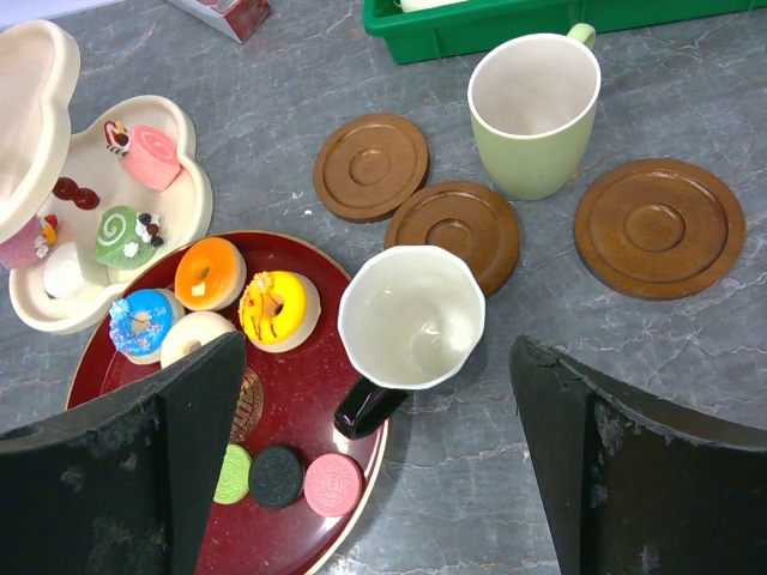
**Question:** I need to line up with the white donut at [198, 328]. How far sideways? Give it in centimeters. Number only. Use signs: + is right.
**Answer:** -15.0

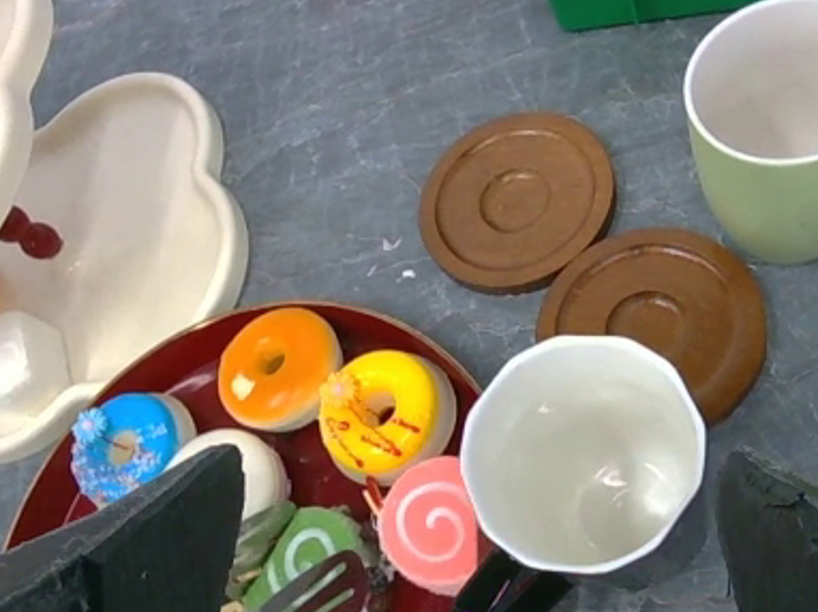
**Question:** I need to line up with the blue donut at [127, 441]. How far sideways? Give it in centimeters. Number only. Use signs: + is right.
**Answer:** -18.7

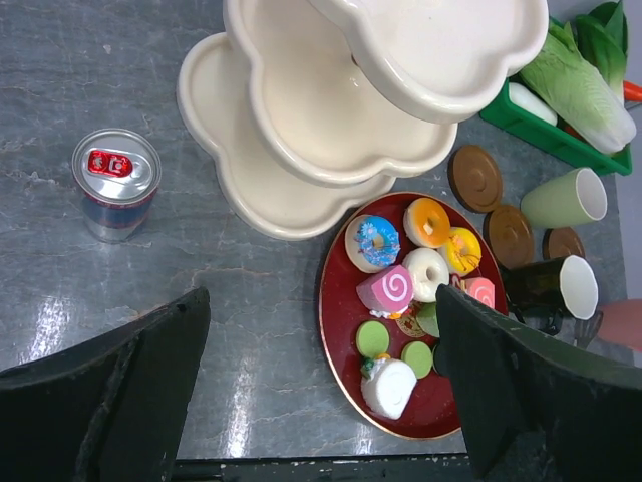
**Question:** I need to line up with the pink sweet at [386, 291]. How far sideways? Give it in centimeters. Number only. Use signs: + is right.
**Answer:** +7.1

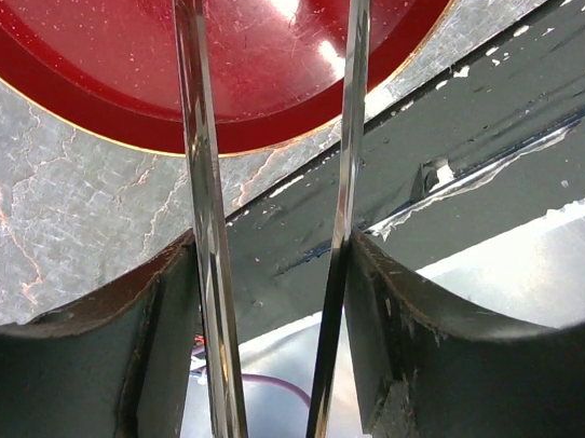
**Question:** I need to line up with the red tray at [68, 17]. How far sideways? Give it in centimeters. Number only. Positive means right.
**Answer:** -11.8

